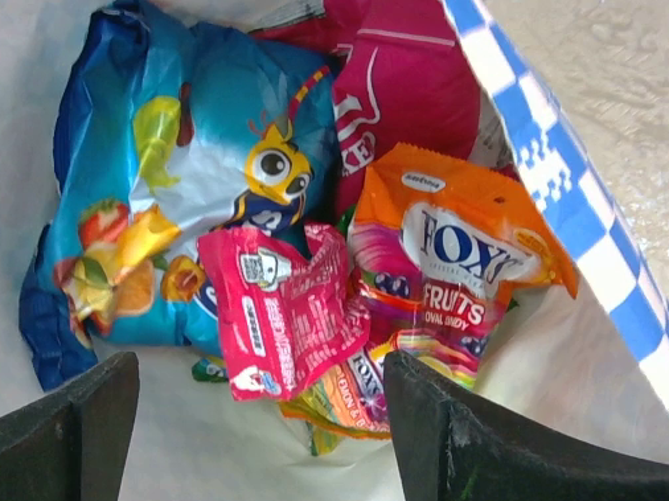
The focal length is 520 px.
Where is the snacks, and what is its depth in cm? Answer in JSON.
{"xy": [230, 234], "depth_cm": 23.3}
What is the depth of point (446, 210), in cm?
24.6
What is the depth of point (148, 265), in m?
0.236
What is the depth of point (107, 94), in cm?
21.5
